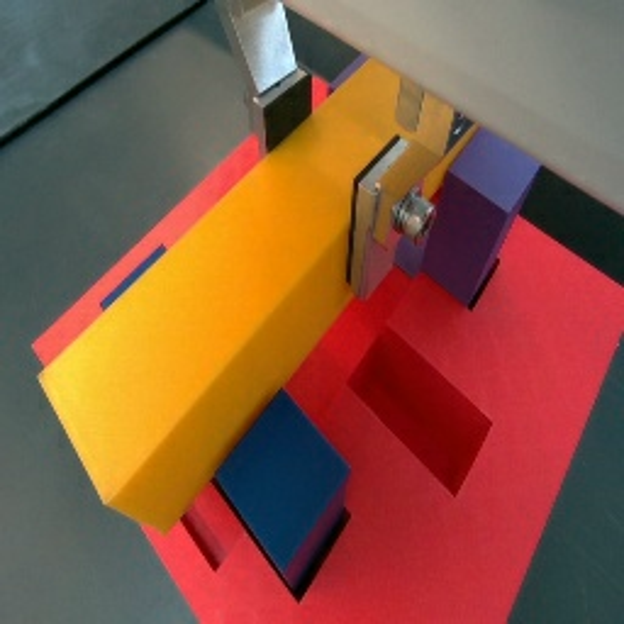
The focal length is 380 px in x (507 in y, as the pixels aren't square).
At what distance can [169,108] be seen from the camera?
360mm

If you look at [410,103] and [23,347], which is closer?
[410,103]

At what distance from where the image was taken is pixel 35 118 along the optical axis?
363 millimetres

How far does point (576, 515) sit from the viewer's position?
0.210 m

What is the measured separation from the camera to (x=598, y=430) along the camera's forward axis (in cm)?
22.8

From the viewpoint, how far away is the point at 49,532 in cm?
21.4

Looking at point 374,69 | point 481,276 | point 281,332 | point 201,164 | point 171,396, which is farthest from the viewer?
point 201,164

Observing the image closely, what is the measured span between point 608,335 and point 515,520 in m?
0.093

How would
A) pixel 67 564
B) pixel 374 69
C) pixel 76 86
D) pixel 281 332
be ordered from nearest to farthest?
pixel 281 332 < pixel 374 69 < pixel 67 564 < pixel 76 86

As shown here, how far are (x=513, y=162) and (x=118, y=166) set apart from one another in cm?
30.7

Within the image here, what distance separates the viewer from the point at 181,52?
0.396 meters

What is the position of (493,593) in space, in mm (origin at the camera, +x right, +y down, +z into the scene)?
(75, 84, 149)

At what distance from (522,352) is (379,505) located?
95mm

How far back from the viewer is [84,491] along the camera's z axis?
0.222m

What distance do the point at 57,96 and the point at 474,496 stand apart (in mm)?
430

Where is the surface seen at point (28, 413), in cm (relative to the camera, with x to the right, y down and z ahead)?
(-17.8, 4.9, 24.2)

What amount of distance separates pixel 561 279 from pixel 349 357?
121mm

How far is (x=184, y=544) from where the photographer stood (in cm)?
15.9

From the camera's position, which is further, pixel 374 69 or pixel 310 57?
pixel 310 57

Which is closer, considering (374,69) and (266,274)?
(266,274)

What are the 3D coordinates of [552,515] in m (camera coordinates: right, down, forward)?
(0.138, 0.086, 0.211)

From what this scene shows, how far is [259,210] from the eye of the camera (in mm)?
121
